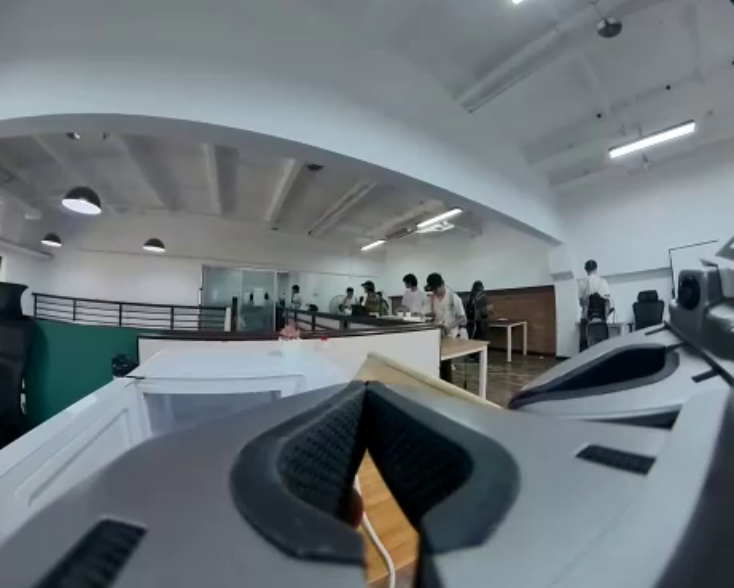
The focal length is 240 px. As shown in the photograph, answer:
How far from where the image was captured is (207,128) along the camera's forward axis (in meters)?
1.02

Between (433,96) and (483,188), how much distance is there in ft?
3.60

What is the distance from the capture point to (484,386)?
7.353 feet

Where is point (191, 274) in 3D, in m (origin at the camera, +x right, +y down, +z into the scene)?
(-3.710, -0.338, 4.410)

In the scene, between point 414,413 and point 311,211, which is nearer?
point 414,413

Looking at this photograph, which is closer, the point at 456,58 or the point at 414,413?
the point at 414,413

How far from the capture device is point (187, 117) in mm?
919

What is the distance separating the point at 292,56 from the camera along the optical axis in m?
1.23

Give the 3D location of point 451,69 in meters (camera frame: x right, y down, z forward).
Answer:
(0.920, -2.340, 1.841)

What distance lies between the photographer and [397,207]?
4.75m

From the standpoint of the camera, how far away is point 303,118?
1.27m

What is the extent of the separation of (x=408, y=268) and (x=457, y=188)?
3.56 metres

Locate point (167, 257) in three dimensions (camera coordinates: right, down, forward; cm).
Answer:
(-419.1, -68.6, 414.6)

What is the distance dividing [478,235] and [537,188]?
1897 millimetres

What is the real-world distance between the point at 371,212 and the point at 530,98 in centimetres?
352.6

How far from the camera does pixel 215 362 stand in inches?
20.00

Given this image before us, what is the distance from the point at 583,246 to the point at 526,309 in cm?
157.6

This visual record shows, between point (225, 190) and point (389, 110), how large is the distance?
3700 mm

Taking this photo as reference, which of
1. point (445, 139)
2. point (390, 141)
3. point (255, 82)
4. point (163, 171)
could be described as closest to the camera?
point (255, 82)

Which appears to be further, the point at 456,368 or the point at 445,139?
the point at 456,368

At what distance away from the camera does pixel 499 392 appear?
2771 mm

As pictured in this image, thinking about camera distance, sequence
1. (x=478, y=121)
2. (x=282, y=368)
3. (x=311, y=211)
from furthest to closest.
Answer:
(x=311, y=211) → (x=478, y=121) → (x=282, y=368)

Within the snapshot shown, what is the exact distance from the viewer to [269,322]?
5066mm
